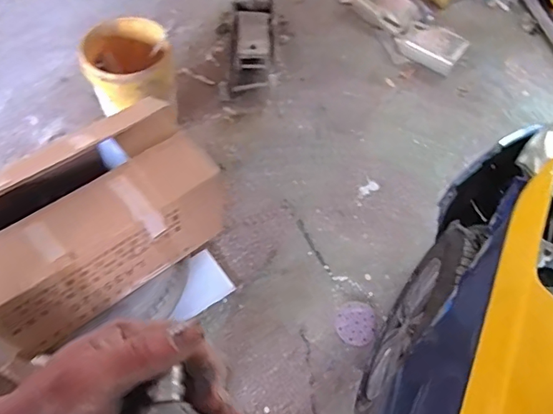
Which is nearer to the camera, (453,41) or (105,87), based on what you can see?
(105,87)

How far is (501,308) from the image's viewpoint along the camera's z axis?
2.329 feet

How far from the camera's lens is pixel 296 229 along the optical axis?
174.0cm

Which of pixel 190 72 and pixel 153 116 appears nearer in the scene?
pixel 153 116

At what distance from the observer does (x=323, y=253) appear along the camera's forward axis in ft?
5.57

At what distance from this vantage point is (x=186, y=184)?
118.6cm

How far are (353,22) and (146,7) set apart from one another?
39.57 inches

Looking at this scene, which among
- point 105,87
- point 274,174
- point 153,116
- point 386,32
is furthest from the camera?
point 386,32

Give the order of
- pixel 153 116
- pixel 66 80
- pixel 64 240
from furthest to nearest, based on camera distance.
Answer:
pixel 66 80 → pixel 153 116 → pixel 64 240

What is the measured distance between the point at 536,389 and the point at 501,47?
7.269ft

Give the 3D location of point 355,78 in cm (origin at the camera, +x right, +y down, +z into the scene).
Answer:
(35.0, -56.8, 213.0)

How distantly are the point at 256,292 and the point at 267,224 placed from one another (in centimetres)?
26.3

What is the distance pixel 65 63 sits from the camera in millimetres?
2099

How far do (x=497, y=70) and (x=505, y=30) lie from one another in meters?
0.23

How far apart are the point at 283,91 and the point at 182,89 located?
43.0cm

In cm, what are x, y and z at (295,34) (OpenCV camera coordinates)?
(8.8, -79.6, 221.9)

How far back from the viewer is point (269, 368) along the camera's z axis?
1.49m

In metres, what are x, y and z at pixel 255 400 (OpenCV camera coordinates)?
(-0.062, 0.579, 1.437)

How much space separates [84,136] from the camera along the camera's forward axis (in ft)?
3.84

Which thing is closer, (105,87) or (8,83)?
(105,87)

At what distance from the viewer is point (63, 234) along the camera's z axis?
1061mm

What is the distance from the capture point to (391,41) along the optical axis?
89.02 inches

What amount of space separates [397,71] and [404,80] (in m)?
0.06
